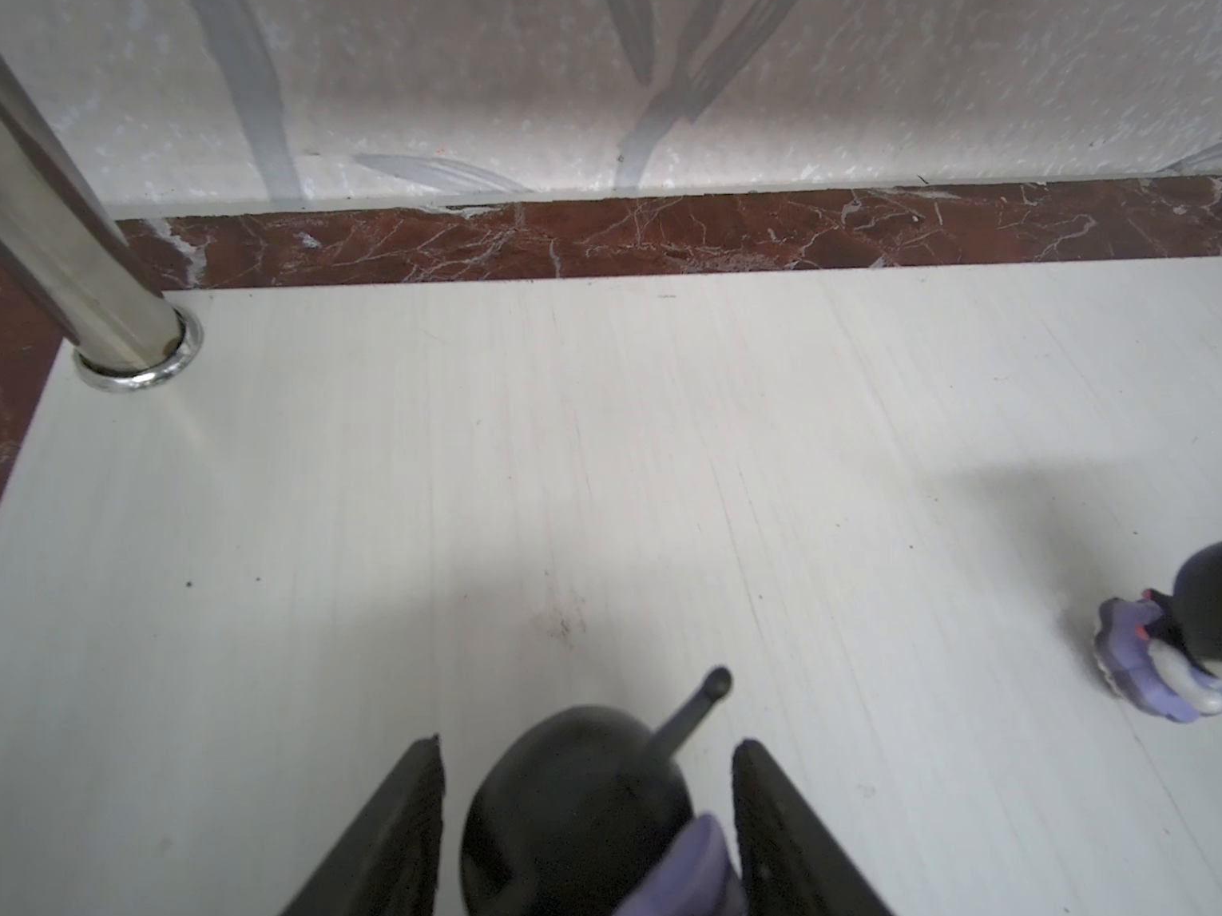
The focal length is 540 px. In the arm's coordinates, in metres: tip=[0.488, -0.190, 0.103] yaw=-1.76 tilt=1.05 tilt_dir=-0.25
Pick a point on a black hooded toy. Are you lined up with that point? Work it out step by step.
Black hooded toy: pixel (572, 809)
Going straight down, the gripper lands at: (591, 776)
Offset right in the image ≈ -0.005 m
Offset up in the image ≈ -0.006 m
Image right, in the arm's axes = (cos(yaw), sin(yaw)) = (cos(-1.76), sin(-1.76)) = (-0.188, -0.982)
Image up, in the arm's axes = (-sin(yaw), cos(yaw)) = (0.982, -0.188)
Move = offset right × image right + offset up × image up = -0.005 × (-0.188, -0.982) + (-0.006) × (0.982, -0.188) = (-0.005, 0.006) m
New position = tip + move = (0.488, -0.190) + (-0.005, 0.006) = (0.483, -0.184) m
Distance to move = √((-0.005)² + 0.006²) = 0.008 m
Lined up (within 0.02 m)? 0.008 < 0.02, so yes
